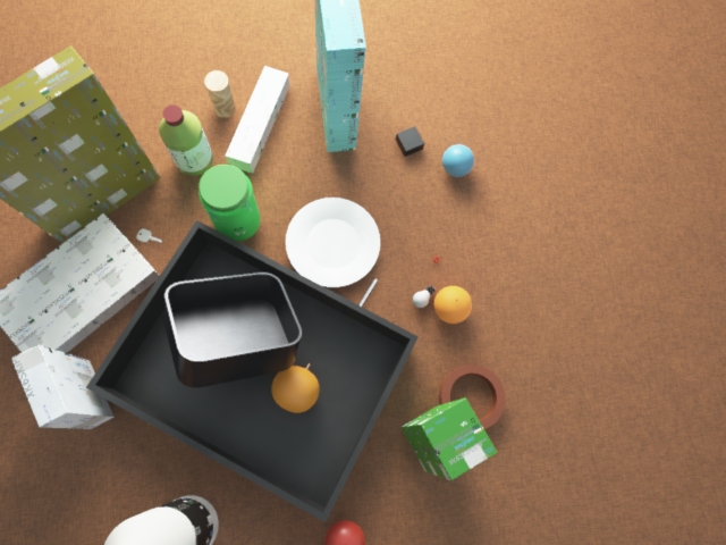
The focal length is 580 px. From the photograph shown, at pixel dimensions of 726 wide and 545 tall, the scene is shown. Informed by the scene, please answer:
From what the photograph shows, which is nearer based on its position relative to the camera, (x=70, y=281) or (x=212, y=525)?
(x=212, y=525)

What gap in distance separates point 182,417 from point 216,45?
0.69m

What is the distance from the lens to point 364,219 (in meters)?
1.01

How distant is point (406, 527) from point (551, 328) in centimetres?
40.5

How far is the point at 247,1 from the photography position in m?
1.13

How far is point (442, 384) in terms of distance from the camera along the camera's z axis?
0.93m

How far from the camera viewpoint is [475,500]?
0.90 metres

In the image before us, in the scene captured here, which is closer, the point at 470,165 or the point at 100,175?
the point at 100,175

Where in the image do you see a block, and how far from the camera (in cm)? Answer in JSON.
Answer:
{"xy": [410, 141], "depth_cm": 104.4}

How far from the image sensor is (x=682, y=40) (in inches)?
46.05

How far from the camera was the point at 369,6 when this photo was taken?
3.764ft

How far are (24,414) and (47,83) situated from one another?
0.51 meters

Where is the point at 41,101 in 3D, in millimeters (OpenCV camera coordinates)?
(-398, -211, 711)

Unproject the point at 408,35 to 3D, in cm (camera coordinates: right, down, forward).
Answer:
(9.1, -46.6, 113.4)

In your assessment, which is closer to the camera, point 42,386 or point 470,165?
point 42,386

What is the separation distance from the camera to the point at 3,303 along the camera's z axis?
2.965ft

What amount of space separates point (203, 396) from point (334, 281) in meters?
0.28

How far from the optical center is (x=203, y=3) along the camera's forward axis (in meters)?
1.13

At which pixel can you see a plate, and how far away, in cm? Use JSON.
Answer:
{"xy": [332, 242], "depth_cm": 100.2}

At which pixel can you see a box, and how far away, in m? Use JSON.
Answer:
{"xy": [60, 388], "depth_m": 0.759}
